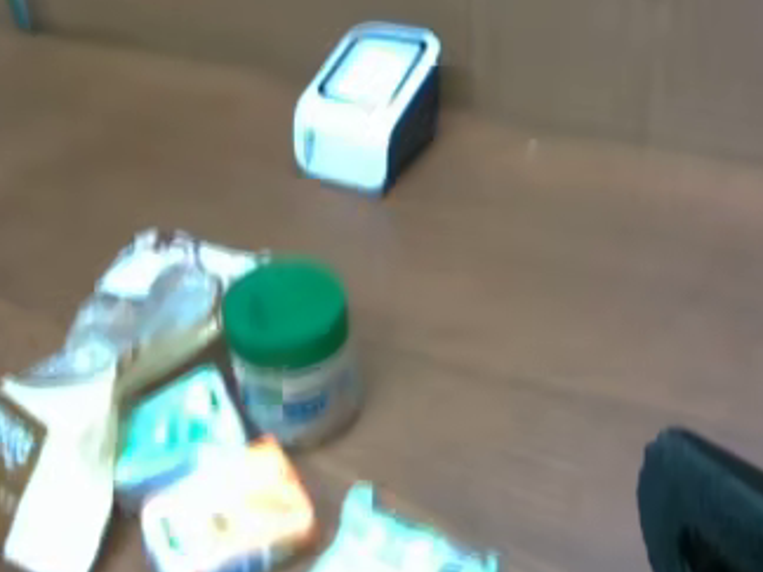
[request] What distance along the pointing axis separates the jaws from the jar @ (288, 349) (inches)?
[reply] 9.4 in
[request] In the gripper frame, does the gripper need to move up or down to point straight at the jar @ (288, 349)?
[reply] down
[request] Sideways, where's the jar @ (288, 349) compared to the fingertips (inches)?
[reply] right: 0.2 in
